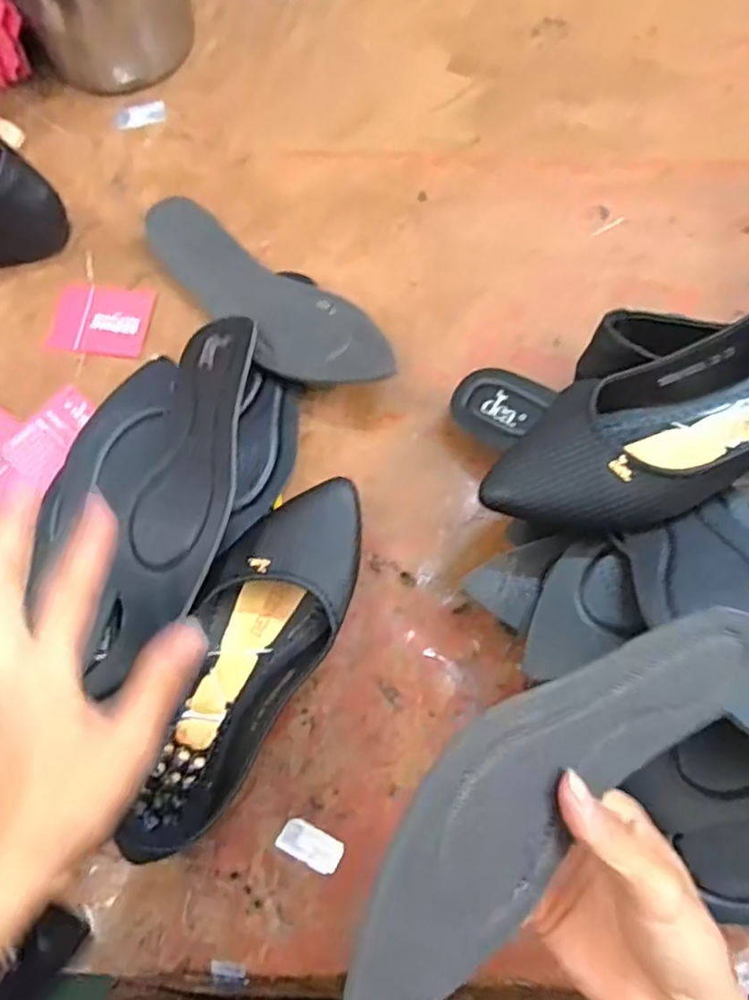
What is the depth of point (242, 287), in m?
0.48
